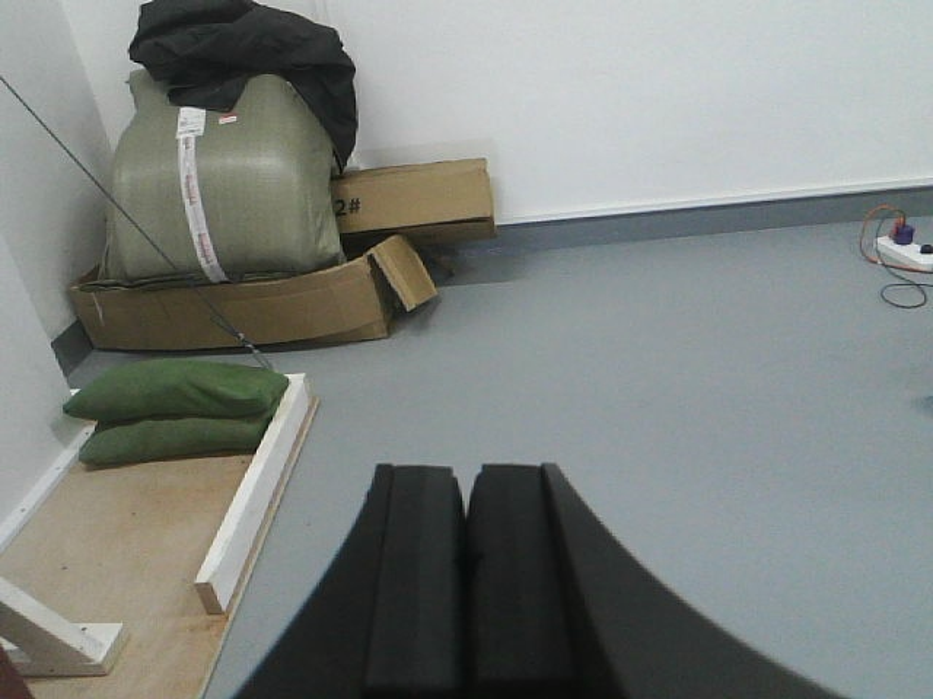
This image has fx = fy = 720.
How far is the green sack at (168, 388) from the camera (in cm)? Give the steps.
True size: about 45.6 cm
Opposite edges: (77, 392), (287, 384)
Apparent size = sqrt((287 - 77)^2 + (392 - 384)^2) = 210 px
Depth = focal length * true size / apparent size = 720 * 45.6 / 210 = 156.3 cm
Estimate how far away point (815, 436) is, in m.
1.492
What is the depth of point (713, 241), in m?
2.387
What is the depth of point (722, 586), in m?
1.191
